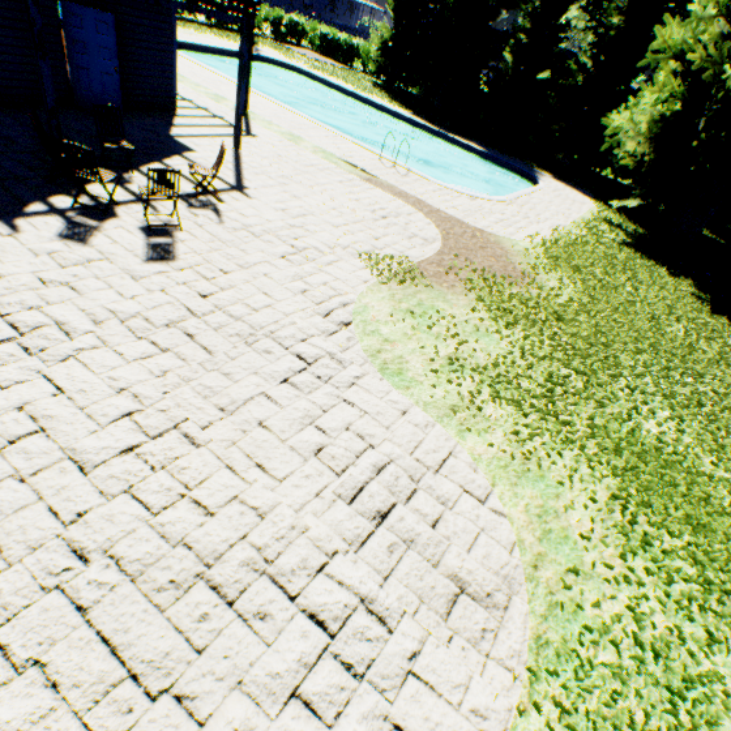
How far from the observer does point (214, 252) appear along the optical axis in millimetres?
7787

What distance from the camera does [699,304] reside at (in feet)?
43.2

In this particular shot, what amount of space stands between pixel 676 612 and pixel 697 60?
19246 millimetres

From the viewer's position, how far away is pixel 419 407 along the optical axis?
6.11 metres

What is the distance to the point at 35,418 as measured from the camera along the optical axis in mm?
4330

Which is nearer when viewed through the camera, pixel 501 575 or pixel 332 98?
pixel 501 575

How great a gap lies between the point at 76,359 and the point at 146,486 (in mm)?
2067

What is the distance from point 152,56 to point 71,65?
2.29 m

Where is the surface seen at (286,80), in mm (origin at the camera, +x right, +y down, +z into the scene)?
(-5257, -18961, 28464)

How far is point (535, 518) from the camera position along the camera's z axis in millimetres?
5145

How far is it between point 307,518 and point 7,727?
2519mm

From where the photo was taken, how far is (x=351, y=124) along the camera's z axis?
27456 mm

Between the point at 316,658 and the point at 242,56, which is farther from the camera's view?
the point at 242,56

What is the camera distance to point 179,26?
2665cm

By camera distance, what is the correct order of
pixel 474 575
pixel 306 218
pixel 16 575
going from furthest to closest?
1. pixel 306 218
2. pixel 474 575
3. pixel 16 575

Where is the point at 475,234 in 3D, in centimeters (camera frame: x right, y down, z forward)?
(332, -392, 1269)

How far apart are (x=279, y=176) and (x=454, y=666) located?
11.7 m

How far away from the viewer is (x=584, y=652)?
13.3 ft

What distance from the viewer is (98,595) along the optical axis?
3.31 metres

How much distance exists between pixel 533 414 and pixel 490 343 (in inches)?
71.1

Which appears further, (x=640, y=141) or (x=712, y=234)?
(x=712, y=234)

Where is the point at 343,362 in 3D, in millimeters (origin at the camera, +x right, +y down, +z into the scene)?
(-329, -41, 6410)

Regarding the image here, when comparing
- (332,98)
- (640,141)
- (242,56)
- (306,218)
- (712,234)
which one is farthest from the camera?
(332,98)
